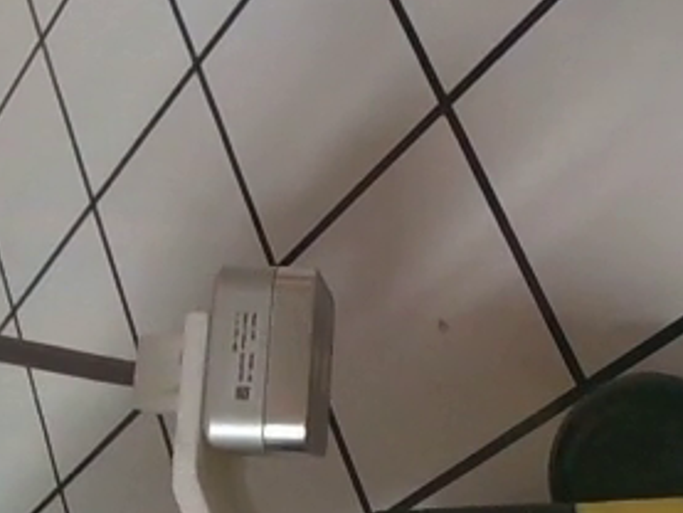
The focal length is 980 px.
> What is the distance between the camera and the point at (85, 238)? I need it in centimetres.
47.7 cm
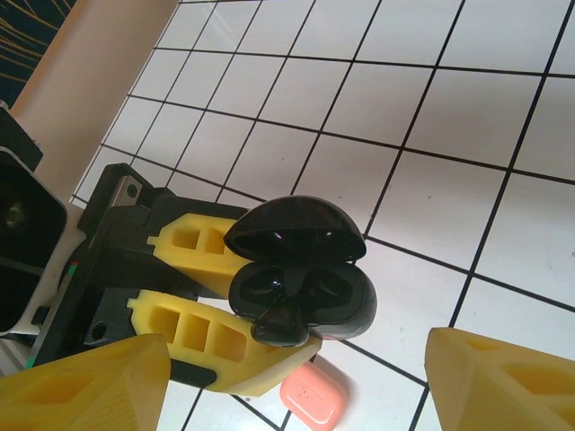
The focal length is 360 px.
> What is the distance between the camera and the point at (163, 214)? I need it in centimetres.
14.1 cm
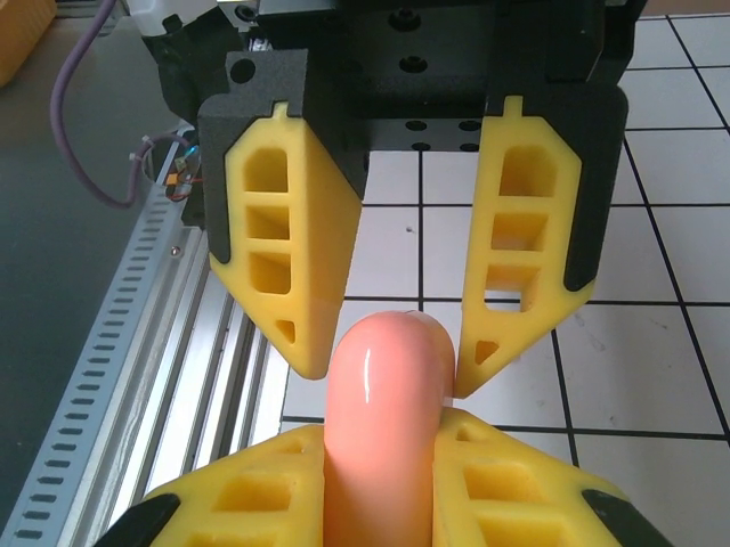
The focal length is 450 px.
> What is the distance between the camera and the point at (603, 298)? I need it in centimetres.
35.2 cm
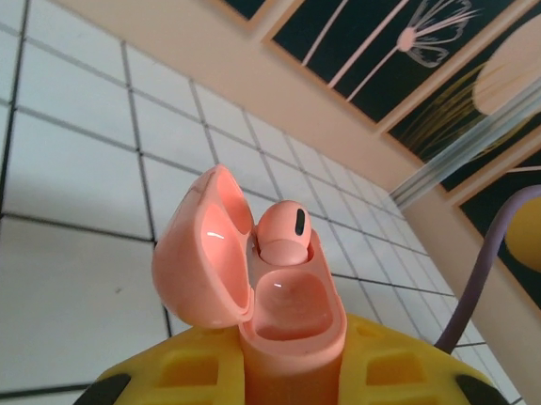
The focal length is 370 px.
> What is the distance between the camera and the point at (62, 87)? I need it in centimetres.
32.4 cm
